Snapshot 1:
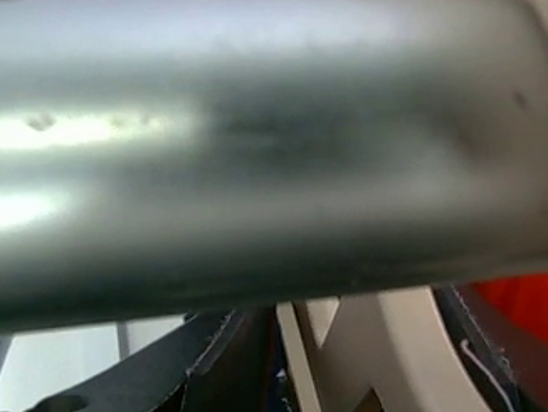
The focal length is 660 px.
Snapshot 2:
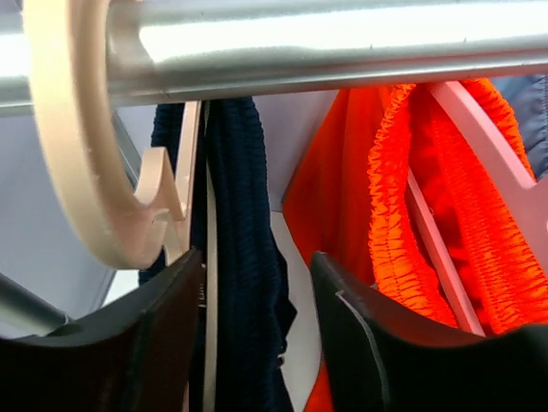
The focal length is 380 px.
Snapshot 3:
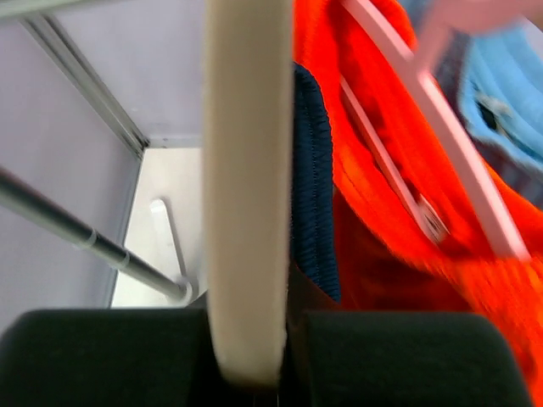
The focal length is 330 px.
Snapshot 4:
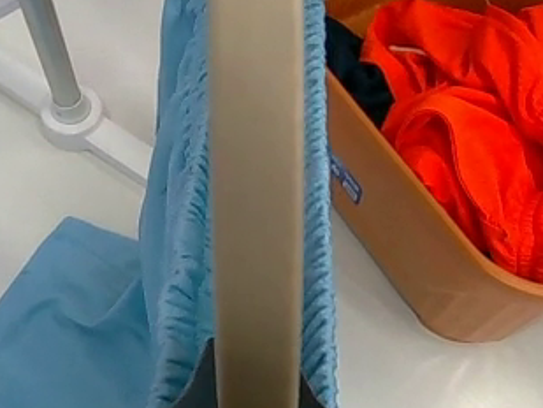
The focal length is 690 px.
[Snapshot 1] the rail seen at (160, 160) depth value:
3.0 cm
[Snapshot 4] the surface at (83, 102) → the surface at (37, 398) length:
26.3 cm
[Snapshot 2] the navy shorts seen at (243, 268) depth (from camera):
16.5 cm
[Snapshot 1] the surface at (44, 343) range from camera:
55.9 cm
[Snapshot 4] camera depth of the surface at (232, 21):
6.2 cm
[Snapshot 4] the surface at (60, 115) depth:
61.8 cm
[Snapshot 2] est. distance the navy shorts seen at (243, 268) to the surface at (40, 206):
40.9 cm
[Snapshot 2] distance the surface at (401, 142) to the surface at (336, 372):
17.9 cm
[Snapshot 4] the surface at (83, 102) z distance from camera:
62.4 cm
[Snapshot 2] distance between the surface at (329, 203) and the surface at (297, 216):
11.3 cm
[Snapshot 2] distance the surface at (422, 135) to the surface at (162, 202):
20.4 cm
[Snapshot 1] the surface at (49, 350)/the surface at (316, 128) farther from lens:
The surface at (49, 350)
